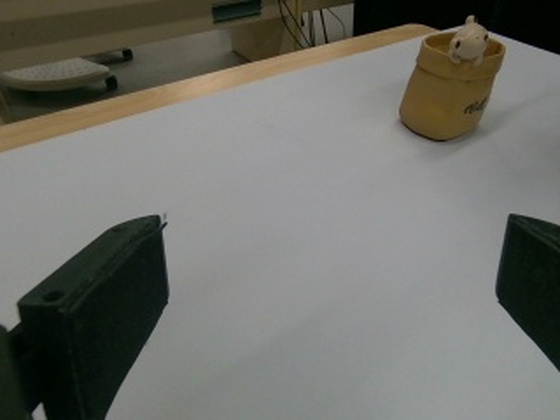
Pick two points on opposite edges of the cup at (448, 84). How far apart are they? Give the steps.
Physical size ≈ 7.1 cm
Opposite edges: (413, 71), (487, 98)
Size in pixels = √((487 − 413)² + (98 − 71)²) = 79 px
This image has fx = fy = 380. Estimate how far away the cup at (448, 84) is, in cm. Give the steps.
Distance = focal length × physical size / size in pixels = 380 × 7.1 / 79 = 34.2 cm
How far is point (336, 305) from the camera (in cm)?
22.5
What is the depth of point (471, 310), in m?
0.223
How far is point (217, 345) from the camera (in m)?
0.204
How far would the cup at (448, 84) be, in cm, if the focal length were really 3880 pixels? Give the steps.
Distance = focal length × physical size / size in pixels = 3880 × 7.1 / 79 = 348.7 cm
